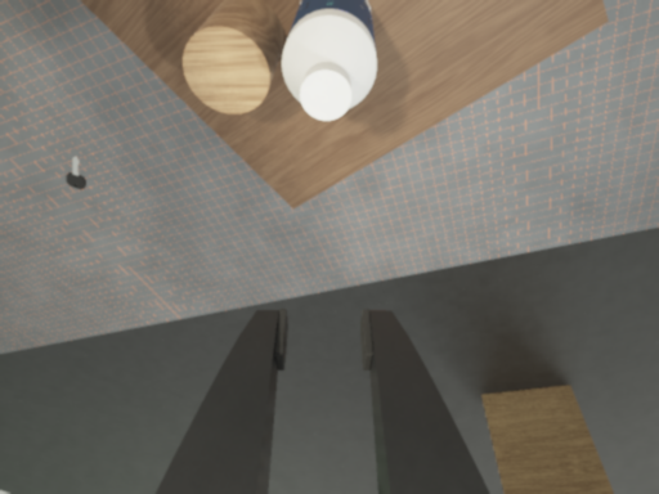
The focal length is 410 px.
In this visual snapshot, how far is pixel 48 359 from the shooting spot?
212.0cm

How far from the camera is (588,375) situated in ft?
6.53

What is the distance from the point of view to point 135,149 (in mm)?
432

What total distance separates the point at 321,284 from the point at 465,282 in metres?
1.12

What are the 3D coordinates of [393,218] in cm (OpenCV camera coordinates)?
(7.5, -3.4, 48.2)

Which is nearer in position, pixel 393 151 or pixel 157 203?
pixel 393 151

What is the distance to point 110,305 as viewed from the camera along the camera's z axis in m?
0.63

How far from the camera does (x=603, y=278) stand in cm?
151.0

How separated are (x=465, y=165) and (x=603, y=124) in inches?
5.07

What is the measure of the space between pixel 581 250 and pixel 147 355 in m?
1.97

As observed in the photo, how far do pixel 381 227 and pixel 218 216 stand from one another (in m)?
0.20

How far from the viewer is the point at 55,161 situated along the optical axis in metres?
0.45

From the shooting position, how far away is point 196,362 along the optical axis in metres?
2.07

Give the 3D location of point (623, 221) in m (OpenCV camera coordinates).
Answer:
(0.339, -0.029, 0.471)

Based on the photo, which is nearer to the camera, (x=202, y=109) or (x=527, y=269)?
(x=202, y=109)

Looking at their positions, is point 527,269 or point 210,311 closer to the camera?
point 210,311

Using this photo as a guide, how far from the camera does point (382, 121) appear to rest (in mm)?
397
